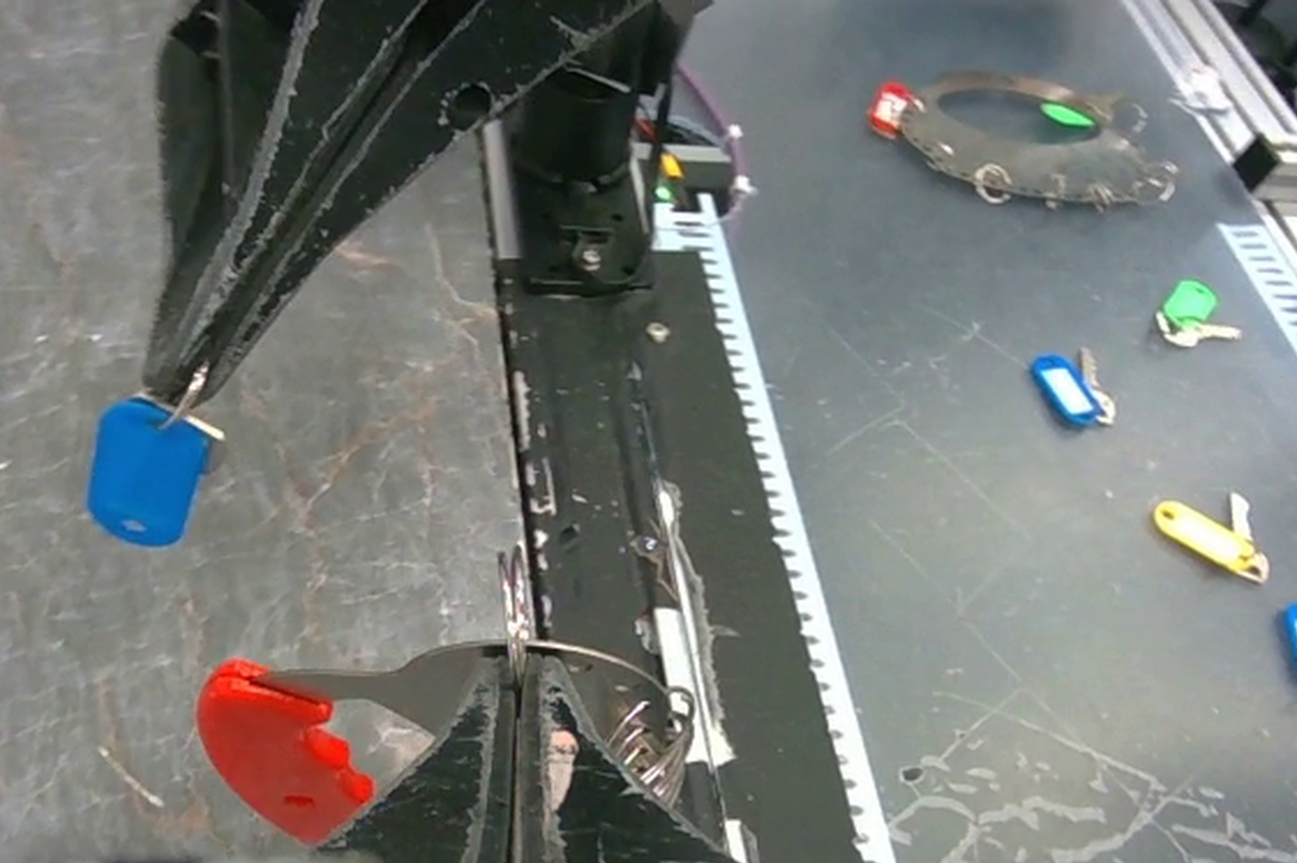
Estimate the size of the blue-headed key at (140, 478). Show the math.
Physical size ~ 2.8 cm
Opposite edges: (116, 538), (170, 408)
Size in pixels = sqrt((170 - 116)**2 + (538 - 408)**2) = 141 px
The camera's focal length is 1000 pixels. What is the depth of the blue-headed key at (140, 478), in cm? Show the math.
Depth = focal length * physical size / size in pixels = 1000 * 2.8 / 141 = 19.9 cm
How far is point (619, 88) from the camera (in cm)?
49.7
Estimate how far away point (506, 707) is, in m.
0.13
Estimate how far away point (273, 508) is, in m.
0.43
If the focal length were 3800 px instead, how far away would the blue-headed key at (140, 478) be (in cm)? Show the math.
Depth = focal length * physical size / size in pixels = 3800 * 2.8 / 141 = 75.5 cm
